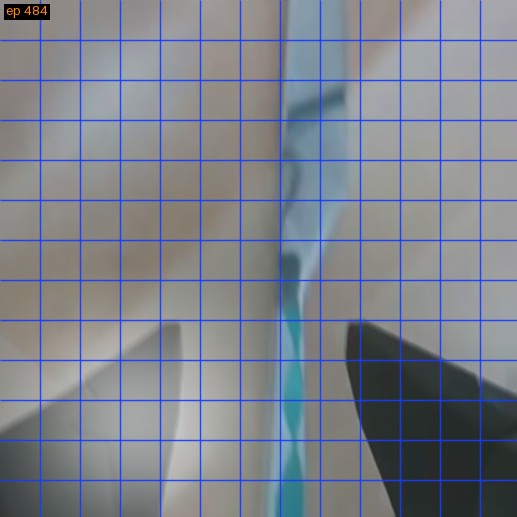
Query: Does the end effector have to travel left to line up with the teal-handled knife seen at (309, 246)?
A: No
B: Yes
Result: A
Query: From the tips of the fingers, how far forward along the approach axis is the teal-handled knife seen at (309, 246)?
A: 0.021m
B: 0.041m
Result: A
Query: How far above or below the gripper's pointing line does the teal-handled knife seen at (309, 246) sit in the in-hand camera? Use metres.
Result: up 0.017m
